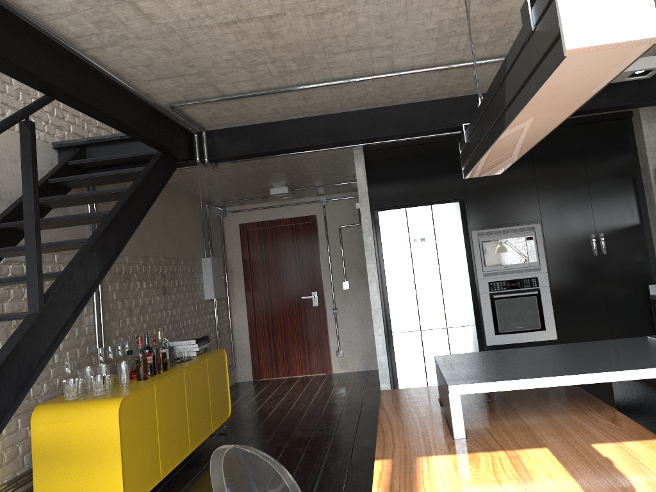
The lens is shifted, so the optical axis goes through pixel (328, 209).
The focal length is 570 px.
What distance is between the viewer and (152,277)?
5.57 metres

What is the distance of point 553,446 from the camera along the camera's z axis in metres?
1.85

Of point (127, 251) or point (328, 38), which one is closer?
point (328, 38)

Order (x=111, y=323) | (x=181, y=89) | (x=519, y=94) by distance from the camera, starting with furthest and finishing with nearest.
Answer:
(x=111, y=323), (x=181, y=89), (x=519, y=94)

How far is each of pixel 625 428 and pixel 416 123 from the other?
2.40 metres

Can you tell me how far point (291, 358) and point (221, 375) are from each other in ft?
9.04

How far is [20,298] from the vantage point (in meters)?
3.57

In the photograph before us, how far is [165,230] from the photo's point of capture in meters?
6.03

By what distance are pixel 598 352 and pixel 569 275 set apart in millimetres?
2598

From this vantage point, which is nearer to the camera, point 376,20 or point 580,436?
point 580,436

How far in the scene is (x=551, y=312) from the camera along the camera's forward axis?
4769 millimetres

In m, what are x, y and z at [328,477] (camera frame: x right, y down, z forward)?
(0.01, 1.83, 3.86)

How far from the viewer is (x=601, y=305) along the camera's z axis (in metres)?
4.74

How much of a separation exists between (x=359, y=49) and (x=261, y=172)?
10.2 feet

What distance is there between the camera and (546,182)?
16.0ft

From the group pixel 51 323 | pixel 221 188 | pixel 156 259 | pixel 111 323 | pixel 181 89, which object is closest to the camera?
pixel 51 323

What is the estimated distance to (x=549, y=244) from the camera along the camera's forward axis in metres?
4.83

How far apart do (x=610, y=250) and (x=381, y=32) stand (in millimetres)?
3202

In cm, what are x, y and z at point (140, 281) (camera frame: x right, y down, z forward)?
(-176, 68, 532)

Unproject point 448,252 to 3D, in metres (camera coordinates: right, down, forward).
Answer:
(1.04, 0.38, 4.91)

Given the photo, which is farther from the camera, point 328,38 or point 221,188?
point 221,188

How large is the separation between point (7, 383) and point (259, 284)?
6.09m

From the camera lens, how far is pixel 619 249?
477 centimetres
